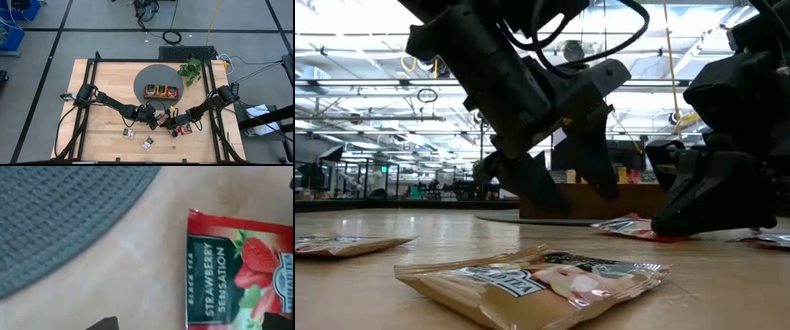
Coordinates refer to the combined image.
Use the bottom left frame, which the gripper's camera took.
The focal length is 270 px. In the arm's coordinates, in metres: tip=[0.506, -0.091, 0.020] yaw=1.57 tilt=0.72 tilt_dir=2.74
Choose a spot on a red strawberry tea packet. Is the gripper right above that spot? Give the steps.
Red strawberry tea packet: at (233, 292)
Where the gripper would land: (172, 326)
Error right in the image ≈ 0.031 m
Error up in the image ≈ 0.017 m
Image right, in the arm's axes = (cos(yaw), sin(yaw)) = (cos(1.57), sin(1.57)) = (0.001, 1.000)
Image up, in the arm's axes = (-sin(yaw), cos(yaw)) = (-1.000, 0.001)
Move = error right × image right + error up × image up = 0.031 × (0.001, 1.000) + 0.017 × (-1.000, 0.001) = (-0.017, 0.031) m
Goal = tip + move = (0.506, -0.091) + (-0.017, 0.031) = (0.489, -0.060) m
Distance to move = √((-0.017)² + 0.031²) = 0.035 m
Lined up (within 0.02 m)? 0.035 ≥ 0.02, so no
